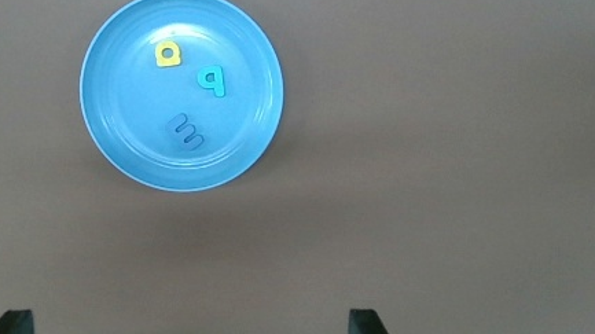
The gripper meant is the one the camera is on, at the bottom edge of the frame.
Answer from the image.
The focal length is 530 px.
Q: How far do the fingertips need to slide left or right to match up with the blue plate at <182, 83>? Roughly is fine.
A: left by 4 centimeters
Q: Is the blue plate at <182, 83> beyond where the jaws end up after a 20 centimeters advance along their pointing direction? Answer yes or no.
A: yes
